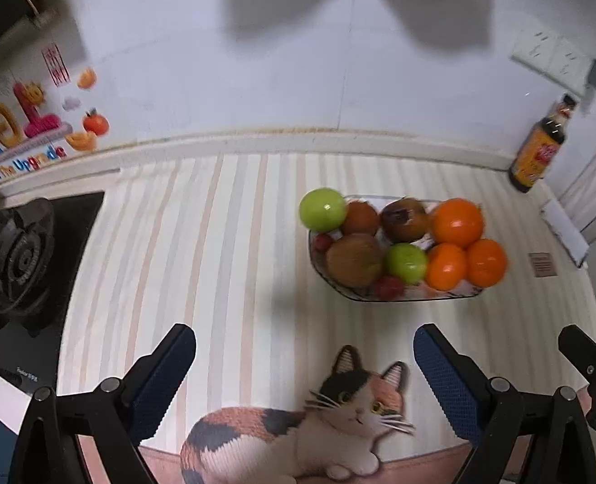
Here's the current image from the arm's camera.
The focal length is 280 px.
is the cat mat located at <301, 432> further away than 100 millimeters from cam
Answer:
Yep.
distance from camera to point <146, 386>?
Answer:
About 71 millimeters.
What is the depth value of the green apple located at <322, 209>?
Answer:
About 317 millimeters.
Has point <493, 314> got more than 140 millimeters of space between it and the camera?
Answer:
Yep.
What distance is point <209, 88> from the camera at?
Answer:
About 363 millimeters.
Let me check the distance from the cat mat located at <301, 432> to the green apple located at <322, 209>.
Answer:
About 257 millimeters.
